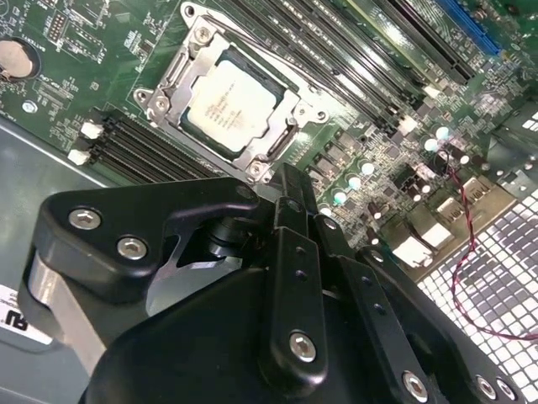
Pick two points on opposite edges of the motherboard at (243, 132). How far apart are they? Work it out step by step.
True size: about 30.0 cm
Opposite edges: (31, 132), (494, 132)
Size in pixels = 494 - 31 = 463 px
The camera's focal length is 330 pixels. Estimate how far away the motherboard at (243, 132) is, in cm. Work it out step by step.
Distance = focal length * true size / size in pixels = 330 * 30.0 / 463 = 21.4 cm
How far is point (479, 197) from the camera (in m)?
0.218
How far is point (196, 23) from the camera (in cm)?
18.0
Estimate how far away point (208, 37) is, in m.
0.181
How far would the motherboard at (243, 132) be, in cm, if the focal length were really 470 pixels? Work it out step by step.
Distance = focal length * true size / size in pixels = 470 * 30.0 / 463 = 30.5 cm
